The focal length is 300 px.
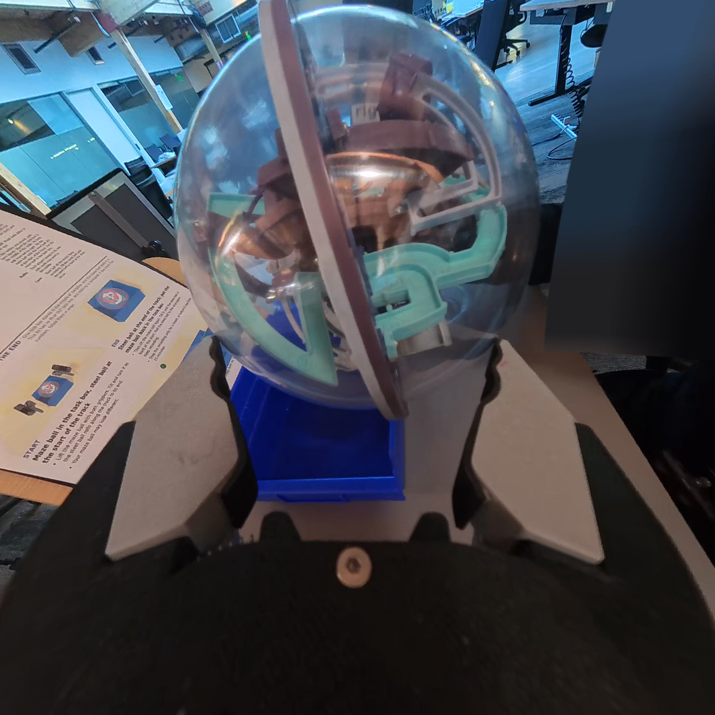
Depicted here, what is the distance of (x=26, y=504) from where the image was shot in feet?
5.74

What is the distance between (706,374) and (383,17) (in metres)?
0.49

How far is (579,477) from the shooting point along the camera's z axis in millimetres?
68

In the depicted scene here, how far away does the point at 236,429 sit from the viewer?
0.262 feet

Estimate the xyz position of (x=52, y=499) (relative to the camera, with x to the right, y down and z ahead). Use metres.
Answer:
(-0.274, 0.128, 0.270)

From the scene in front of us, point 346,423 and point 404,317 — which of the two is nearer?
point 404,317

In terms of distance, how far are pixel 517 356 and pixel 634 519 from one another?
0.194ft

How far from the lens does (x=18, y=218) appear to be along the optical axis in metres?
0.38

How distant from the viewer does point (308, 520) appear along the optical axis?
1.133 ft

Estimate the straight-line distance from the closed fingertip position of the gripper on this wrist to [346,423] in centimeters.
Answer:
28.3

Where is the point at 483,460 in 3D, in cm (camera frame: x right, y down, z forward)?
(3.0, 2.5, 7.2)

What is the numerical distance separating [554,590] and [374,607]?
30 millimetres

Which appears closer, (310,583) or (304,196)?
(310,583)

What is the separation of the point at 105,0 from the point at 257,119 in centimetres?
826.7

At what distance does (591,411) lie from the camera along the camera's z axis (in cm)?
31.8

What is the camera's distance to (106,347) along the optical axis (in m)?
0.35

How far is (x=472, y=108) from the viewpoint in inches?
3.64

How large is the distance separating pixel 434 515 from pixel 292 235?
80 millimetres

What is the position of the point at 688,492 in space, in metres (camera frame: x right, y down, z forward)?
(0.380, 0.155, 0.345)

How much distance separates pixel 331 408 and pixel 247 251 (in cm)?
36.3

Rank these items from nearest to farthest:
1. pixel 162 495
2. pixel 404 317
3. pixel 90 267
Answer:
pixel 162 495 < pixel 404 317 < pixel 90 267

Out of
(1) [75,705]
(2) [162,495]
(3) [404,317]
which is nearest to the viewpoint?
(1) [75,705]

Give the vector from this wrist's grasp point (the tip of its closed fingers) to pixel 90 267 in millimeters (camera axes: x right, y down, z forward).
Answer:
(-341, -99, 231)

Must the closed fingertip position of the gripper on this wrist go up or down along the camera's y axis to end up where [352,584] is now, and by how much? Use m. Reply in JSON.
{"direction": "down", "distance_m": 0.052}

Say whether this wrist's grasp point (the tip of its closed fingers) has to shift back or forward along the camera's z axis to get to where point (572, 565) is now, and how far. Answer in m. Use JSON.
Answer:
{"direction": "back", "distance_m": 0.099}

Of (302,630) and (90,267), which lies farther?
(90,267)

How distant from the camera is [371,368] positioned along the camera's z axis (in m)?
0.09
